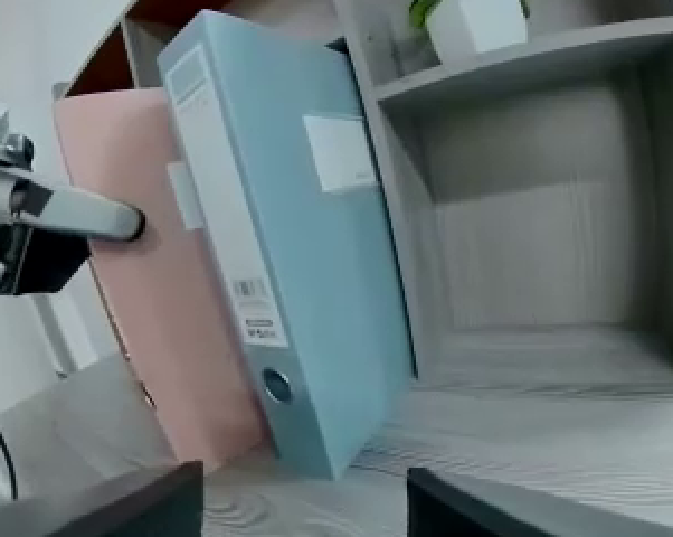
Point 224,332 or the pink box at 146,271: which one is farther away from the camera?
point 224,332
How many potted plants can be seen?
Just one
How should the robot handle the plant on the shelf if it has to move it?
Grip it gently by its pot and keep it upright so that nothing spills.
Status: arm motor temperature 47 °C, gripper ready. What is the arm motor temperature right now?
The arm motor temperature is 47 °C.
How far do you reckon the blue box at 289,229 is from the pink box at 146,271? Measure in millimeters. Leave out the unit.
116
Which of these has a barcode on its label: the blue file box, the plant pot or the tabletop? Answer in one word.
Box
